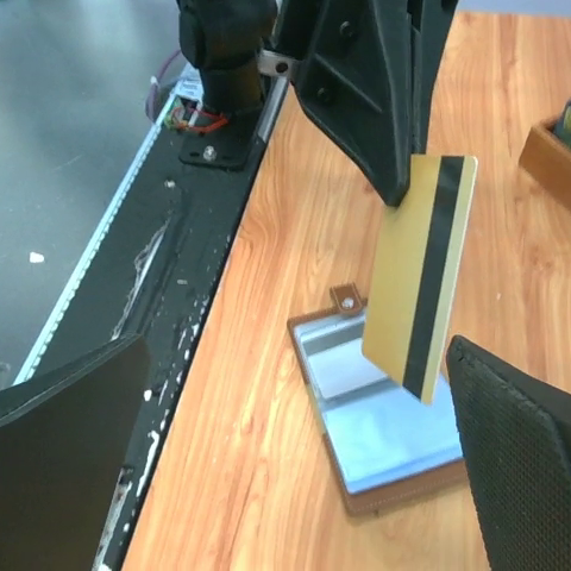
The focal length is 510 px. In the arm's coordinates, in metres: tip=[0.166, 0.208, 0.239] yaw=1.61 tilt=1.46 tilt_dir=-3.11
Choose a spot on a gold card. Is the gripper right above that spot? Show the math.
Gold card: at (422, 231)
Going straight down, the gripper lands at: (309, 505)
Gap right in the image: about 0.046 m
Gap up in the image: about 0.052 m
Image right, in the arm's axes = (cos(yaw), sin(yaw)) = (cos(1.61), sin(1.61)) = (-0.039, 0.999)
Image up, in the arm's axes = (-sin(yaw), cos(yaw)) = (-0.999, -0.039)
Move = gap right * image right + gap up * image up = 0.046 * (-0.039, 0.999) + 0.052 * (-0.999, -0.039) = (-0.054, 0.044) m
Goal = tip + move = (0.166, 0.208) + (-0.054, 0.044) = (0.112, 0.252) m
Distance to move = sqrt((-0.054)^2 + 0.044^2) = 0.070 m
Lined up (within 0.02 m)? 0.070 >= 0.02, so no
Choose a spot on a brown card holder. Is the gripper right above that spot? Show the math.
Brown card holder: at (406, 490)
Going straight down, the gripper lands at: (309, 505)
Gap right in the image: about 0.064 m
Gap up in the image: about 0.006 m
Image right, in the arm's axes = (cos(yaw), sin(yaw)) = (cos(1.61), sin(1.61)) = (-0.039, 0.999)
Image up, in the arm's axes = (-sin(yaw), cos(yaw)) = (-0.999, -0.039)
Move = gap right * image right + gap up * image up = 0.064 * (-0.039, 0.999) + 0.006 * (-0.999, -0.039) = (-0.008, 0.064) m
Goal = tip + move = (0.166, 0.208) + (-0.008, 0.064) = (0.158, 0.272) m
Distance to move = sqrt((-0.008)^2 + 0.064^2) = 0.064 m
Lined up (within 0.02 m)? 0.064 >= 0.02, so no
